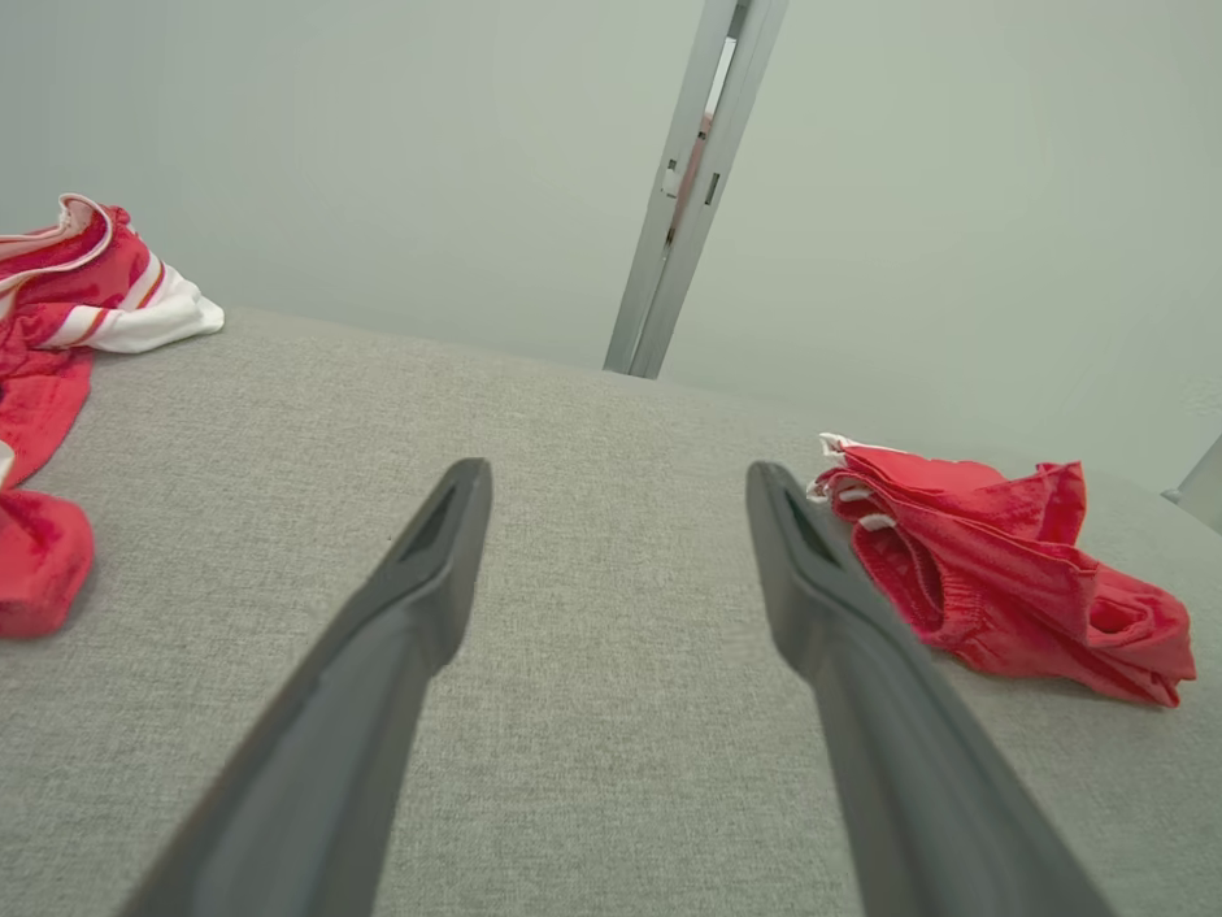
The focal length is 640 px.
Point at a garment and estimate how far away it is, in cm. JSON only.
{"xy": [1010, 602], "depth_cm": 27.9}
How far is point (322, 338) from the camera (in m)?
0.422
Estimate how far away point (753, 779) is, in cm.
22.0
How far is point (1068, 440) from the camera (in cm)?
97.4
